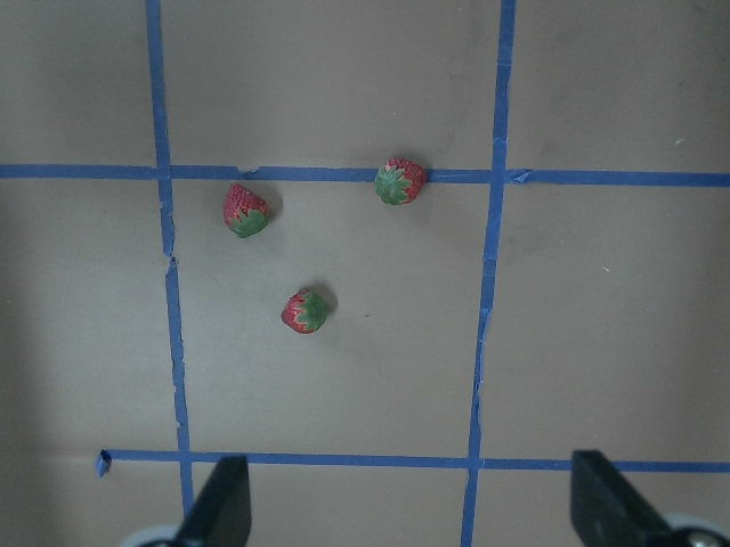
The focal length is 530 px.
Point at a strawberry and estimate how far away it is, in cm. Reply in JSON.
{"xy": [244, 210], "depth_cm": 36.2}
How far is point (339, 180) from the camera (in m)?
0.385
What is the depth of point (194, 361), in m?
0.423
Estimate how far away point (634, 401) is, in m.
0.424
